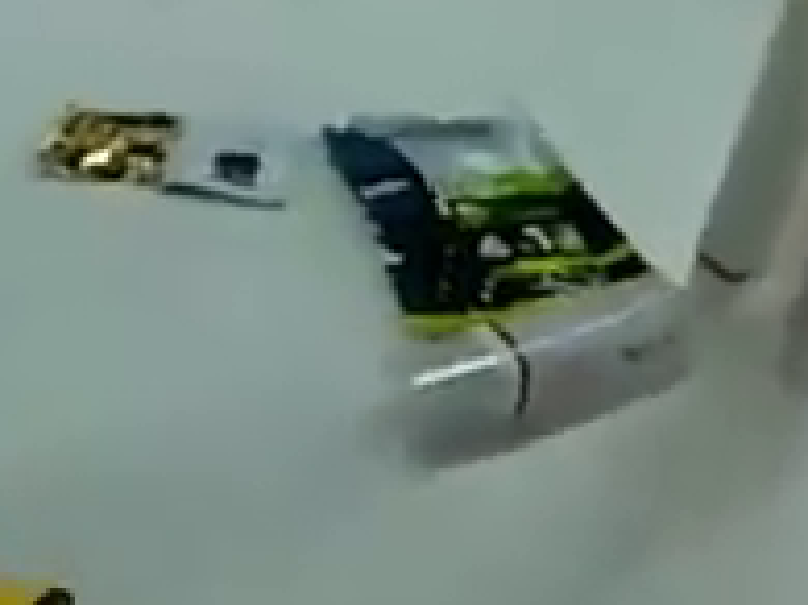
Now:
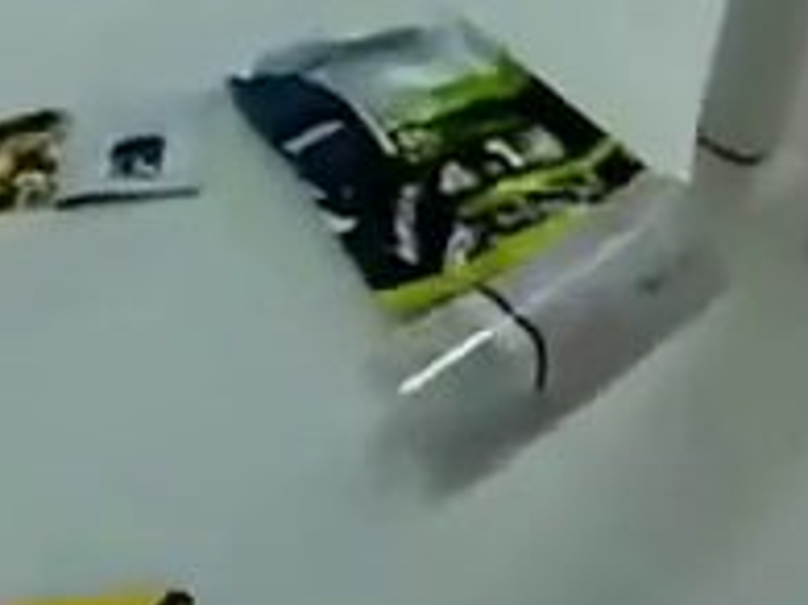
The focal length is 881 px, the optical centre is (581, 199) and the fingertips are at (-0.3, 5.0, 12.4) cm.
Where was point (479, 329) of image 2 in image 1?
[484, 354]
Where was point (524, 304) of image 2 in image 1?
[525, 344]
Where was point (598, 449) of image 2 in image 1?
[563, 469]
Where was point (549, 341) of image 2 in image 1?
[534, 373]
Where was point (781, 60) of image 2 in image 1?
[774, 197]
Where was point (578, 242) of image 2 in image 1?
[581, 312]
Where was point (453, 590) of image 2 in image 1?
[415, 543]
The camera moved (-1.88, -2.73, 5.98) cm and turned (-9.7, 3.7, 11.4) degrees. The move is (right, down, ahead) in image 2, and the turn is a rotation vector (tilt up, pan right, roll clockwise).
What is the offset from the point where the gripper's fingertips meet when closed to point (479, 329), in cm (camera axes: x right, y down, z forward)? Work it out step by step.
Same point in image 1: (484, 354)
Lens distortion: small
With the camera's turn undone = (484, 354) rotated by (9.7, -3.7, -11.4) degrees = (446, 226)
Disparity in y = 226 - 329 = -103 px
Pixels from centre = 226 - 199 = 27 px
Depth = (focal length * move down - pixels from centre * move ahead) / disparity = (881 * (-2.73) - 27 * 5.98) / (-103) = (-2405.13 - 161.46) / (-103) = -2566.59 / (-103) = 24.9 cm
Right of the camera = (x - centre x) * depth / focal length = (479 - 581) * 24.9 / 881 = -2.9 cm
Down from the camera = (y - centre y) * depth / focal length = (329 - 199) * 24.9 / 881 = 3.7 cm
Offset = (right, down, depth) - fingertips = (-2.9, 3.7, 24.9) - (-0.3, 5.0, 12.4) = (-2.6, -1.3, 12.5) cm
Between the fingers? no
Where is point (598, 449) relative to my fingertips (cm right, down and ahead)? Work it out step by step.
Same point in image 1: (563, 469)
Lens distortion: small
With the camera's turn undone = (563, 469) rotated by (9.7, -3.7, -11.4) degrees = (545, 317)
Disparity in y = 317 - 449 = -132 px
Pixels from centre = 317 - 199 = 118 px
Depth = (focal length * move down - pixels from centre * move ahead) / disparity = (881 * (-2.73) - 118 * 5.98) / (-132) = (-2405.13 - 705.64) / (-132) = -3110.77 / (-132) = 23.6 cm
Right of the camera ~ 0.5 cm
Down from the camera ~ 6.9 cm
Offset = (right, down, depth) - fingertips = (0.5, 6.9, 23.6) - (-0.3, 5.0, 12.4) = (0.8, 1.9, 11.2) cm
Between the fingers? no
